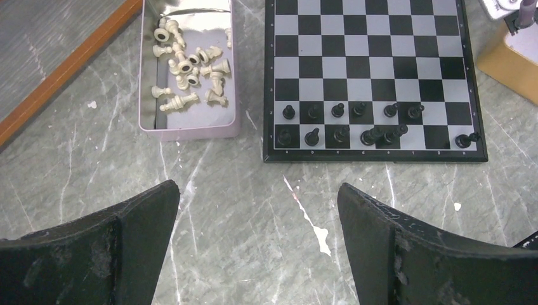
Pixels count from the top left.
Determine if the board @ 378,53 is positioned left of the end effector. no
Say whether the black pawn @ 464,140 is left of the gripper. no
I need the approach-axis distance from the fingertips to the board @ 378,53. Measure in cm. Digits only. 25.7
Along the approach axis only, how far from the fingertips to the black pawn @ 464,140? Measure in cm. Digits only. 14.7
